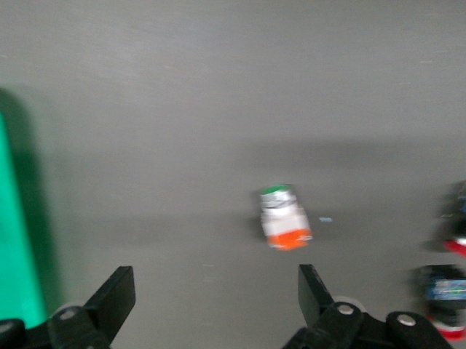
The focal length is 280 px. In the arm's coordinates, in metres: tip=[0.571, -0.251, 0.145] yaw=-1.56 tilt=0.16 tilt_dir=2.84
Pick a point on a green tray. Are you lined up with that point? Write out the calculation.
Green tray: at (22, 301)
Where the gripper would land: (232, 201)
Offset right in the image ≈ -0.245 m
Offset up in the image ≈ -0.112 m
Image right, in the arm's axes = (cos(yaw), sin(yaw)) = (cos(-1.56), sin(-1.56)) = (0.011, -1.000)
Image up, in the arm's axes = (-sin(yaw), cos(yaw)) = (1.000, 0.011)
Move = offset right × image right + offset up × image up = -0.245 × (0.011, -1.000) + (-0.112) × (1.000, 0.011) = (-0.115, 0.244) m
Goal = tip + move = (0.571, -0.251) + (-0.115, 0.244) = (0.456, -0.007) m
Distance to move = √((-0.115)² + 0.244²) = 0.270 m
Lined up (within 0.02 m)? 0.270 ≥ 0.02, so no
